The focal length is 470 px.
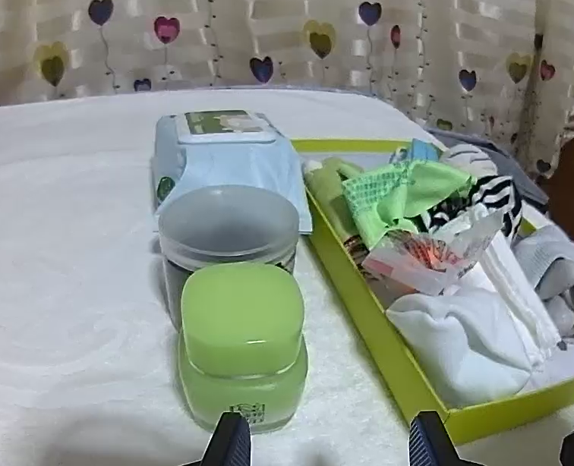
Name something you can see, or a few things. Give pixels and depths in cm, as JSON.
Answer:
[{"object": "translucent grey lid", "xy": [228, 232], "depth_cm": 22.1}, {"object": "lime-green square-lidded jar", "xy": [244, 346], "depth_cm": 15.9}]

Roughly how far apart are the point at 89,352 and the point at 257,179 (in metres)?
0.138

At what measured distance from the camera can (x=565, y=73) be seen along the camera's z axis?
2.844 ft

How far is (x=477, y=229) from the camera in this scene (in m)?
0.238

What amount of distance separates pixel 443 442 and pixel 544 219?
362mm

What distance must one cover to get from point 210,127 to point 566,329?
9.96 inches

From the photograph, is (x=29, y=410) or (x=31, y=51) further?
(x=31, y=51)

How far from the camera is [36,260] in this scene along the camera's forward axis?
0.928 feet

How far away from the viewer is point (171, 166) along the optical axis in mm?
296

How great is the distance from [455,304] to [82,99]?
0.568 metres

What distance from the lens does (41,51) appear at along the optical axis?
0.638m

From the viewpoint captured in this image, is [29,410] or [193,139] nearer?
[29,410]

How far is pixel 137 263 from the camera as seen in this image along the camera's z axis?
0.288 metres

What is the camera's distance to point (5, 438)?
0.171 metres

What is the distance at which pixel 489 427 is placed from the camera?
183 mm

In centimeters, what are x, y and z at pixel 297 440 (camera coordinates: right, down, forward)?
(0.3, 8.9, 18.7)

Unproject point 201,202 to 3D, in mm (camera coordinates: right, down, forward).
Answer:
(-44, -16, 239)

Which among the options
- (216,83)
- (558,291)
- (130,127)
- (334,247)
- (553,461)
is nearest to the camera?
(553,461)
